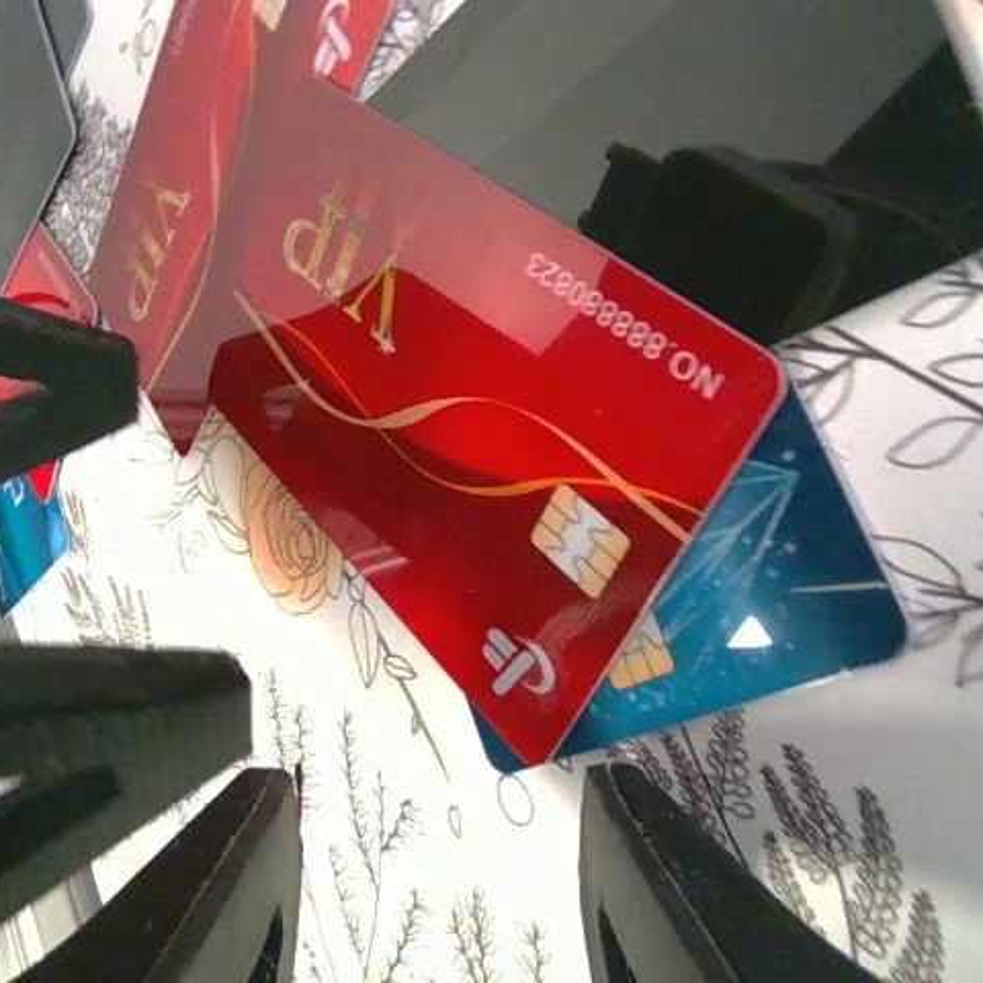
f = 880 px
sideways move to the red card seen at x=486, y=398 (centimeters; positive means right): 0.4
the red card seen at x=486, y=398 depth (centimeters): 10.6
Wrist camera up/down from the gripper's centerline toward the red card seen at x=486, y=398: up
